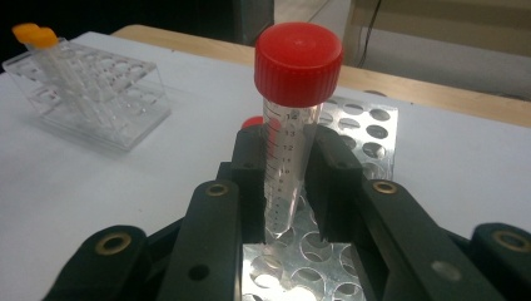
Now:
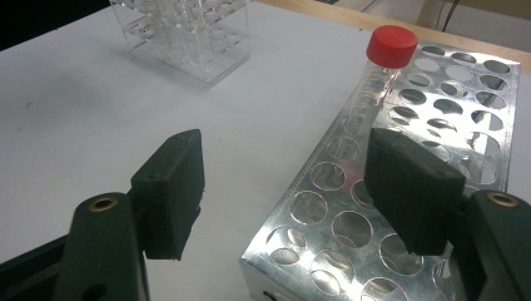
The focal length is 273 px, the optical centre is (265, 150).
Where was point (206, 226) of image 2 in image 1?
out of view
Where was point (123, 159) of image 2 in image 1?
[30, 250]
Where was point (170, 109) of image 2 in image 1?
[87, 181]
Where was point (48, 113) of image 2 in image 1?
out of view
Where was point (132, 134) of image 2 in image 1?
[41, 217]
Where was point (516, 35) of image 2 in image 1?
[423, 50]
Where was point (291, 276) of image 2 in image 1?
out of view
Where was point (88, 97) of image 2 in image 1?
out of view
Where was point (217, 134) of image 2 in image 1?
[138, 203]
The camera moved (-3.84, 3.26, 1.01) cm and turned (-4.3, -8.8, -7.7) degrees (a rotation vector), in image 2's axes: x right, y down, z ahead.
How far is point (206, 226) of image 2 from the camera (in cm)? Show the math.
Match in image 1: out of view, so can't triangulate
Depth ≈ 21.3 cm
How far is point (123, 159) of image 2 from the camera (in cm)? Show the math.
Match in image 1: (30, 250)
Lens distortion: small
With the camera's turn undone = (30, 250) rotated by (4.3, 8.8, 7.7) degrees = (90, 193)
Shift in y = 193 − 159 = 34 px
Pixels from centre = 193 − 150 = 43 px
Depth = (focal length × move down − pixels from centre × move ahead) ÷ shift = (273 × 3.26 − 43 × 1.01) ÷ 34 = (889.98 − 43.43) ÷ 34 = 846.55 ÷ 34 = 24.9 cm
